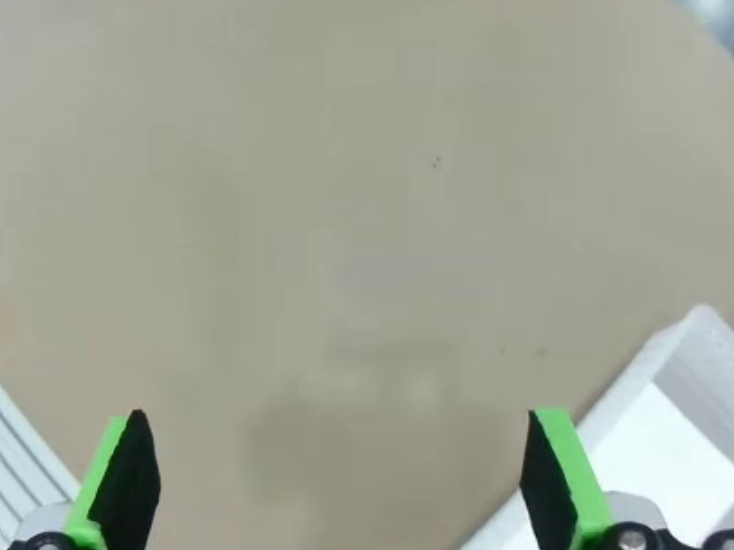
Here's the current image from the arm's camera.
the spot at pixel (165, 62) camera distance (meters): 0.470
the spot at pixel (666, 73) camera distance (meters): 0.469
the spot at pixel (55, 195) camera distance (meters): 0.454
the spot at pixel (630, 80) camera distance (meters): 0.467
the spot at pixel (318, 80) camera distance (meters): 0.467
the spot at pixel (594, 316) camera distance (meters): 0.439
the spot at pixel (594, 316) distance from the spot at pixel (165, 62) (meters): 0.370
